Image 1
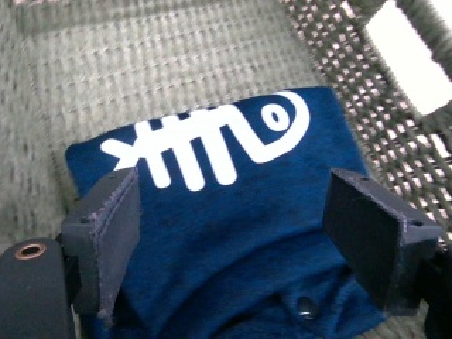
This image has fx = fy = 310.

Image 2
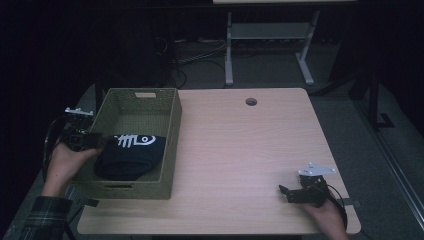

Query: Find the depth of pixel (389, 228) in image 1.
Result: Around 7.5 cm.
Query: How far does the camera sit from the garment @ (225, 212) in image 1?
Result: Roughly 19.1 cm from the viewpoint.
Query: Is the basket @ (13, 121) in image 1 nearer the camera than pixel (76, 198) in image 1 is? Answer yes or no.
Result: Yes
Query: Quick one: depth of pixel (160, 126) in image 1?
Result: Pixel (160, 126) in image 1 sits about 20.0 cm away.
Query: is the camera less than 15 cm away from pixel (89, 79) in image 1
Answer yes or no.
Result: No
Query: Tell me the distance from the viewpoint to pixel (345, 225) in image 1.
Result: I'd estimate 9.5 cm.
